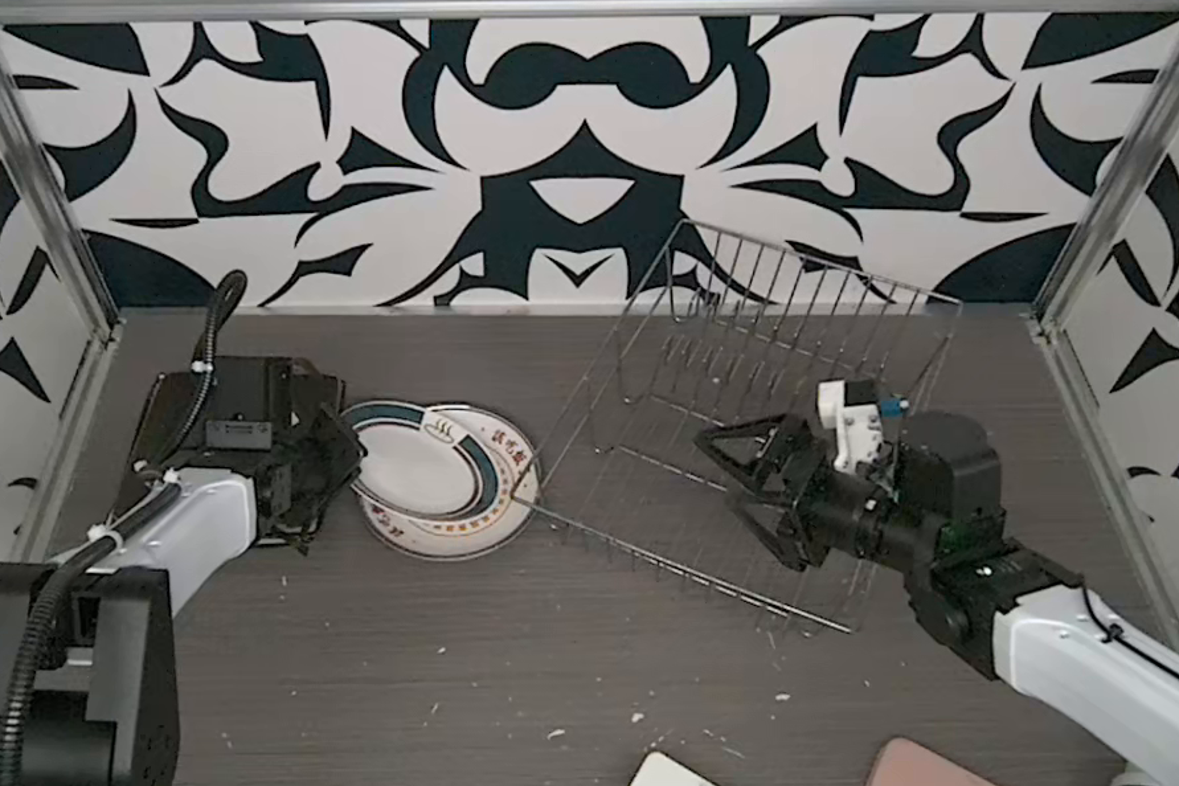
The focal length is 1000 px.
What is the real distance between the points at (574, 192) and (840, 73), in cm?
31.3
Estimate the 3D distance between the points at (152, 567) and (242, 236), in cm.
73.9
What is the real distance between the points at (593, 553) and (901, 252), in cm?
57.0
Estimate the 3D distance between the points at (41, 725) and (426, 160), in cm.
79.0
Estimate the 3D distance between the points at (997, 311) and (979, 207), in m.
0.173
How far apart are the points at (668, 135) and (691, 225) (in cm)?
13.0
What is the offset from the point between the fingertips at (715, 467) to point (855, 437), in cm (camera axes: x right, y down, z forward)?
10.4, -2.6, -4.0
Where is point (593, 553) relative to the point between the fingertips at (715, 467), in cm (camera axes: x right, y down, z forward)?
-9.3, 9.3, 15.2
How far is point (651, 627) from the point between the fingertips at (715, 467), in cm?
21.8
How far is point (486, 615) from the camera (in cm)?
98.6
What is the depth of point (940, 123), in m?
1.110
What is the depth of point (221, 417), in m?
0.768
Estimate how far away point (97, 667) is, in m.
0.495
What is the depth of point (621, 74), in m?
1.040
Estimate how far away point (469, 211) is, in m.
1.186
